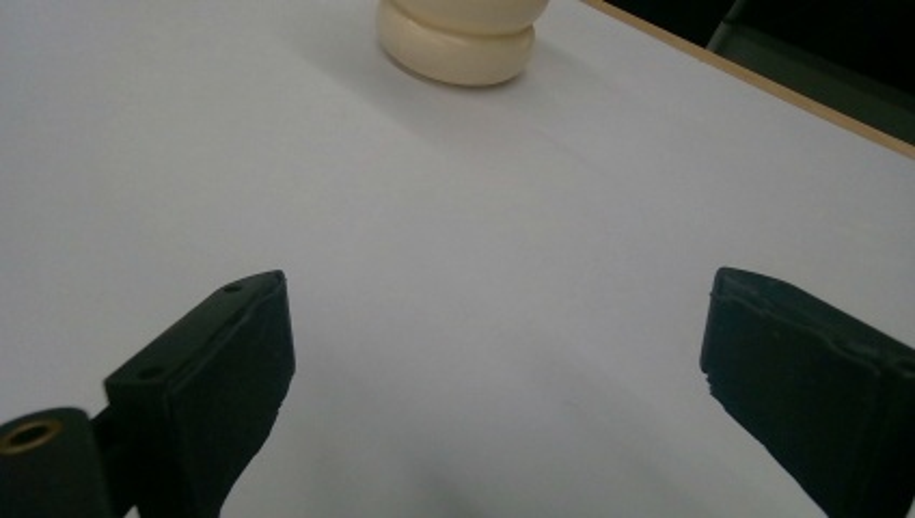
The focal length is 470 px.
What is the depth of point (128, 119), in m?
0.21
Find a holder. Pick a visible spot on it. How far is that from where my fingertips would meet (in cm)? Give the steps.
Where the fingertips would meet: pixel (493, 286), depth ≈ 11.2 cm
Holder: pixel (458, 42), depth ≈ 26.6 cm
Ahead = object depth - fingertip depth = 26.6 - 11.2 = 15.4 cm
Right of the fingertips ≈ -0.8 cm
Down from the fingertips ≈ -13.0 cm
Distance = √(ahead² + right² + down²) = √(15.4² + (-0.8)² + (-13.0)²) = 20.2 cm
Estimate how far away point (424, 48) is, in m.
0.27
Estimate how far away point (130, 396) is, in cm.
5.8
